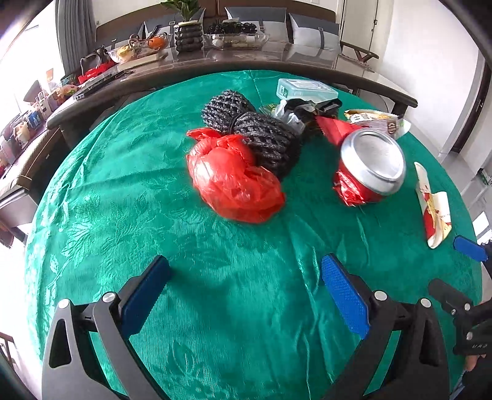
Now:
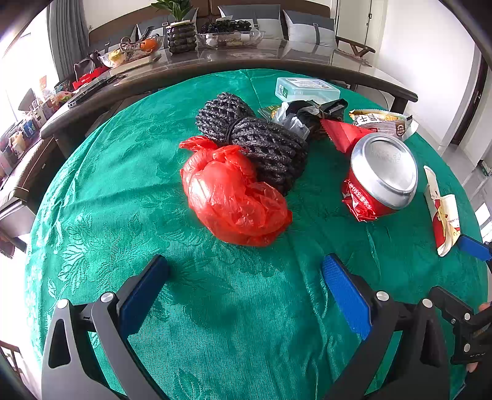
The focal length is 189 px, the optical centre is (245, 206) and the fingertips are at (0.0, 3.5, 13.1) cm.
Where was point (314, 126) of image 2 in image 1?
[309, 122]
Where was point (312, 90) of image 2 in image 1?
[311, 92]
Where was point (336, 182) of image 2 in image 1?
[329, 174]
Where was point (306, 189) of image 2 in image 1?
[301, 177]
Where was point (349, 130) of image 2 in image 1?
[342, 126]
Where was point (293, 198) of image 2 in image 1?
[288, 184]
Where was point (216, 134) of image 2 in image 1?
[219, 126]
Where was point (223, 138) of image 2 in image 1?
[226, 130]
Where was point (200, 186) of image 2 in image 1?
[204, 166]
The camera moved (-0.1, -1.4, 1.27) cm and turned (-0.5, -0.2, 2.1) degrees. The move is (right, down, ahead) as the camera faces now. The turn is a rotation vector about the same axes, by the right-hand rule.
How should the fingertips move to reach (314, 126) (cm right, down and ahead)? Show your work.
Match in image 1: (309, 122)
Lens distortion: too large to triangulate
Depth ≈ 15.0 cm
Right of the camera ≈ 6.1 cm
Down from the camera ≈ -7.1 cm
From the fingertips = (right, down, depth) - fingertips = (6.1, -7.1, 15.0) - (0.0, 3.5, 13.1) = (6.1, -10.6, 1.9) cm
Would the fingertips close on that exact spot? no
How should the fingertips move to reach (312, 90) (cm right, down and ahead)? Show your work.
Match in image 1: (311, 92)
Lens distortion: too large to triangulate
Depth ≈ 21.7 cm
Right of the camera ≈ 9.3 cm
Down from the camera ≈ -16.1 cm
From the fingertips = (right, down, depth) - fingertips = (9.3, -16.1, 21.7) - (0.0, 3.5, 13.1) = (9.3, -19.6, 8.6) cm
Would the fingertips close on that exact spot? no
